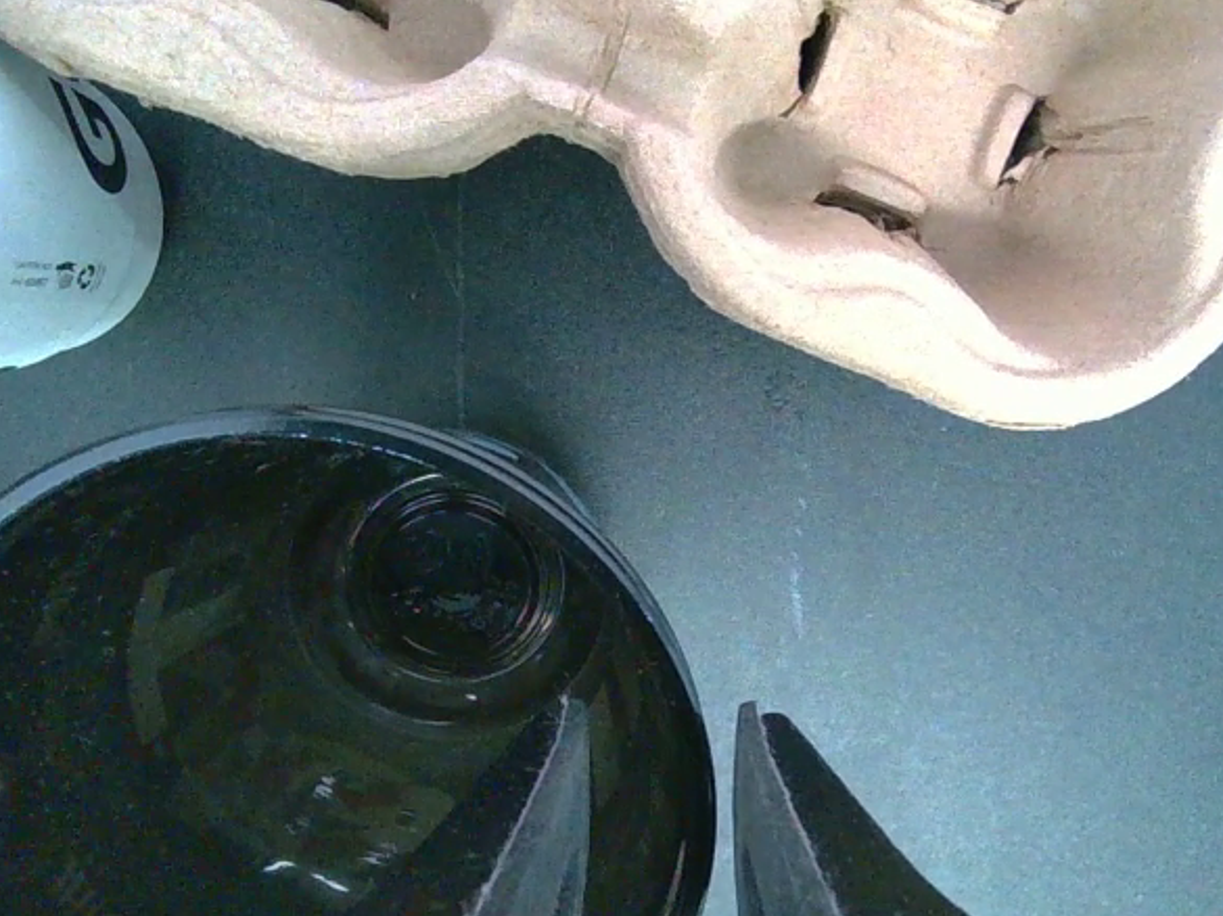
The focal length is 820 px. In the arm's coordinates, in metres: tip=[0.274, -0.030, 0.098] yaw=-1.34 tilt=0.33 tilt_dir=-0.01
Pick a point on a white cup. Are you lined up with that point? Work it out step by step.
White cup: at (74, 187)
Spot straight below the gripper: (633, 566)
Error right in the picture ≈ -0.094 m
Error up in the picture ≈ 0.073 m
Picture right, in the arm's axes = (cos(yaw), sin(yaw)) = (cos(-1.34), sin(-1.34)) = (0.229, -0.973)
Picture up, in the arm's axes = (-sin(yaw), cos(yaw)) = (0.973, 0.229)
Move = error right × picture right + error up × picture up = -0.094 × (0.229, -0.973) + 0.073 × (0.973, 0.229) = (0.050, 0.108) m
Goal = tip + move = (0.274, -0.030) + (0.050, 0.108) = (0.324, 0.078) m
Distance to move = √(0.050² + 0.108²) = 0.119 m
Lined up (within 0.02 m)? 0.119 ≥ 0.02, so no
